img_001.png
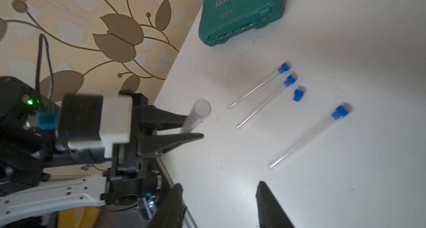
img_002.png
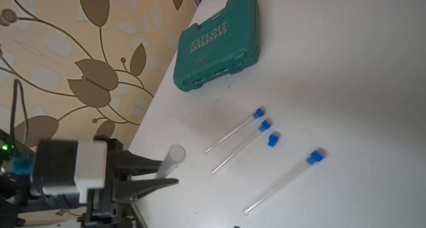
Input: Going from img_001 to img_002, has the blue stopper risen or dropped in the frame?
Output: Dropped.
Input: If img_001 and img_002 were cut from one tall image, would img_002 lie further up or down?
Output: Up.
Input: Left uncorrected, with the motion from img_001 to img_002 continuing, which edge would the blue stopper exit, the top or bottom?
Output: Bottom.
